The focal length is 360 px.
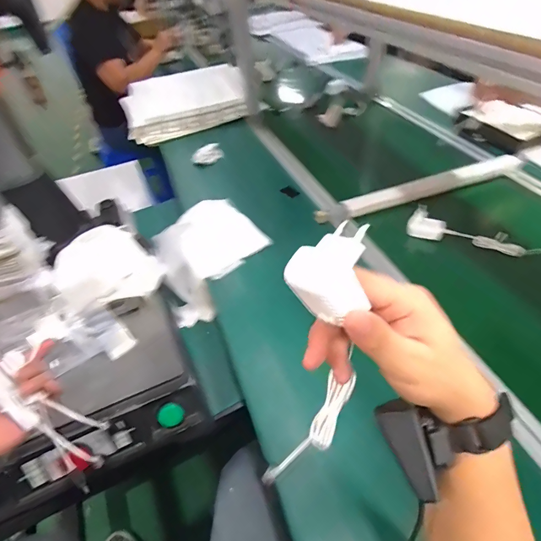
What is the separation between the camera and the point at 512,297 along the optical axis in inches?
31.60

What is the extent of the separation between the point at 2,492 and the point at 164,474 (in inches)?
28.54

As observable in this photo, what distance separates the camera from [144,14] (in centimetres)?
211.9

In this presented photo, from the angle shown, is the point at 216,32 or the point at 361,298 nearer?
the point at 361,298

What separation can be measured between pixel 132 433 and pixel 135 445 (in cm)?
2.1

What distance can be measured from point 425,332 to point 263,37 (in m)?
1.888

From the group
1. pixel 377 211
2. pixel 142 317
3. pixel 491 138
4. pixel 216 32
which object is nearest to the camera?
pixel 142 317

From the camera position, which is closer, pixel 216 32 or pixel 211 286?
pixel 211 286

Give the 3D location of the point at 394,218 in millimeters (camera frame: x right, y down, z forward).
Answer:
(273, -114, 806)

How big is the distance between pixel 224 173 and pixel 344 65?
77.2 cm

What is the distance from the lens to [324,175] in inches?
54.94

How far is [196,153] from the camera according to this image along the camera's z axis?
100.9 cm

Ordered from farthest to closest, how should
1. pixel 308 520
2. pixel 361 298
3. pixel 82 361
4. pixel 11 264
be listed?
pixel 82 361, pixel 11 264, pixel 308 520, pixel 361 298

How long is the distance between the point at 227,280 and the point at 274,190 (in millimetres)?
427

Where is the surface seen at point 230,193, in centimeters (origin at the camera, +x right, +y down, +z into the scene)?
(-11.9, -23.0, 108.3)

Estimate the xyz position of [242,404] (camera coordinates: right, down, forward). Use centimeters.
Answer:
(-4.7, 22.4, 61.3)

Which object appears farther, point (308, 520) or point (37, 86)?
point (37, 86)

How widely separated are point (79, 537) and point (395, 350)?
2.689 ft

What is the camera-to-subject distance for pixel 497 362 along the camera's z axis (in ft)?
2.682

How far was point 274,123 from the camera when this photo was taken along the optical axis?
1.204m

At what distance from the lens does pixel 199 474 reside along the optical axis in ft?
3.728

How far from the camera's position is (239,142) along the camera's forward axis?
41.50 inches

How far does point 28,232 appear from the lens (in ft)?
1.749
